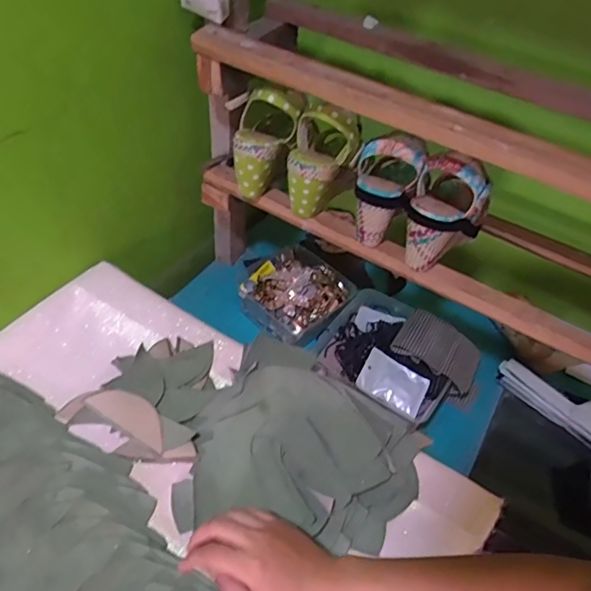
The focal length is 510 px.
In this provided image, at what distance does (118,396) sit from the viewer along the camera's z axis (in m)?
0.564

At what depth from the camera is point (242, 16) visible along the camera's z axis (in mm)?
675

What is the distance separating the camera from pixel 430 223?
0.579 metres

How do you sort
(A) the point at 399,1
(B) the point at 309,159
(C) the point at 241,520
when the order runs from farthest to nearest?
(A) the point at 399,1, (B) the point at 309,159, (C) the point at 241,520

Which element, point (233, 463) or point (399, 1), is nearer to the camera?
point (233, 463)

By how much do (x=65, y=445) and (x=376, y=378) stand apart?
417mm

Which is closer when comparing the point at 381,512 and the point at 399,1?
the point at 381,512

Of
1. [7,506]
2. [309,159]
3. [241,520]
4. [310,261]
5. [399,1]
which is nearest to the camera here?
[241,520]

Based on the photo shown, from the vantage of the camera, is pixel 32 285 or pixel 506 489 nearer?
pixel 32 285

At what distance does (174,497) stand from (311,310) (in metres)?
0.383

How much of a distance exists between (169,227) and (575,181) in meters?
0.626

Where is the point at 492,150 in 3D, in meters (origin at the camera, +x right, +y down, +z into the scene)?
(0.198, -0.145, 0.509)

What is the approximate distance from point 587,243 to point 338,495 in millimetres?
619

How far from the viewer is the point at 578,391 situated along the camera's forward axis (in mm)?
859

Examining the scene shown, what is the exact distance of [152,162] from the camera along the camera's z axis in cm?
80.5

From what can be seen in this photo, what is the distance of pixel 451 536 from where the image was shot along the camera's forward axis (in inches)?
21.53

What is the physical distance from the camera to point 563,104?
59.8 centimetres

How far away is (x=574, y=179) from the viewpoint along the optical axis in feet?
1.574

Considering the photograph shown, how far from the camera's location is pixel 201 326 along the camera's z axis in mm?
682

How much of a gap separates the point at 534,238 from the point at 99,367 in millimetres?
622

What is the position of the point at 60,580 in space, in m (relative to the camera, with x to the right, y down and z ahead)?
(-0.217, 0.263, 0.466)

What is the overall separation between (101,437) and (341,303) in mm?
425

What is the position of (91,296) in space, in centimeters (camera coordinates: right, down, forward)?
(-28.0, 0.1, 69.6)
